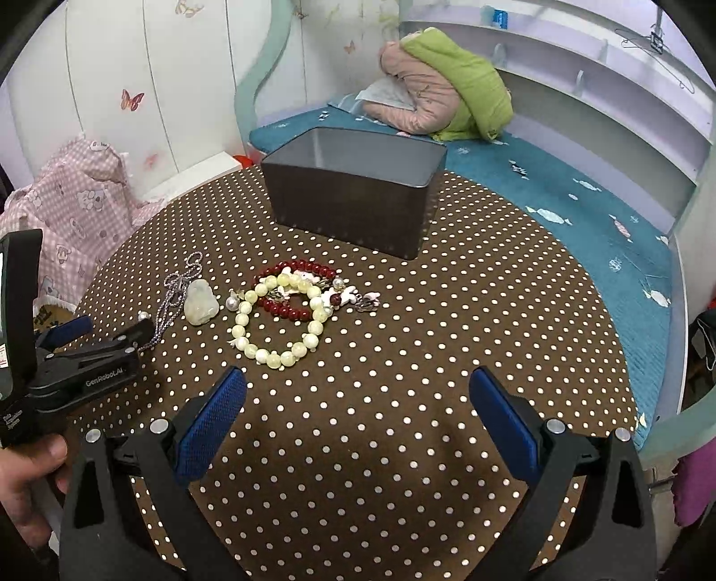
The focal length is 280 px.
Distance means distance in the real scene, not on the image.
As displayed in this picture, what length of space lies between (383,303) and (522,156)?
4.229ft

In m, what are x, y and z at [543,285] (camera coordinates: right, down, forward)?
(0.163, -0.004, 0.201)

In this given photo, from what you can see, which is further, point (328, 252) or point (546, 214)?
point (546, 214)

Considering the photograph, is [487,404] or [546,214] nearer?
[487,404]

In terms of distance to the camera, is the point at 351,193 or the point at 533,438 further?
the point at 351,193

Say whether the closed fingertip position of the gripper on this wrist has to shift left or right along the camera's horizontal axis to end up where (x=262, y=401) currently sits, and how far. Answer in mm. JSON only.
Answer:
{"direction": "left", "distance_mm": 60}

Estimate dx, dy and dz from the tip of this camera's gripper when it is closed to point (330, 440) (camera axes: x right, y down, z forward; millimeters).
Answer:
(-16, 48, 10)

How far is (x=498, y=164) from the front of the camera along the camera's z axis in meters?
0.939

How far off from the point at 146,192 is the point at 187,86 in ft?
1.879

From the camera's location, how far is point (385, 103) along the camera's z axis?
1109mm

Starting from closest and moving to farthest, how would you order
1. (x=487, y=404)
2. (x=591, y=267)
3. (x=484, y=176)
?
1. (x=487, y=404)
2. (x=591, y=267)
3. (x=484, y=176)

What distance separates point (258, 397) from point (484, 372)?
131mm

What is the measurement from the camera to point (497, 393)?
0.086 meters

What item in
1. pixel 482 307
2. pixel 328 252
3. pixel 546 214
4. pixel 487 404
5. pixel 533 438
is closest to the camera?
pixel 533 438

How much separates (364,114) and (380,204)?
137.2 centimetres

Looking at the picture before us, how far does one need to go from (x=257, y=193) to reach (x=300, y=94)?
1.378m

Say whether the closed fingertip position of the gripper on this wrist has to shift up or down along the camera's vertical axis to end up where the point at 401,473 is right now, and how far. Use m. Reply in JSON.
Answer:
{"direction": "down", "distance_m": 0.063}

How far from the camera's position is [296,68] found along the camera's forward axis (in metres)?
1.110

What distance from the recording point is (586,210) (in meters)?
0.757

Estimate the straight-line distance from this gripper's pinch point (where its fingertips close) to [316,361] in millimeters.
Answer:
51

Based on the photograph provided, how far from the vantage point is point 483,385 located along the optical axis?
9.5 cm

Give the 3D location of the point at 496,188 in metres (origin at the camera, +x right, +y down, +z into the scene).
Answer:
(0.473, -0.348, 0.812)

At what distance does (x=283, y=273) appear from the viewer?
0.650 feet

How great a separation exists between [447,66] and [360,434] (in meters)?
1.328

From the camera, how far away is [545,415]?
0.135 meters

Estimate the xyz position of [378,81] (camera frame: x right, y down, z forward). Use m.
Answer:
(0.107, -1.069, 1.108)

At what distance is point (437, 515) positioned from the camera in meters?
0.107
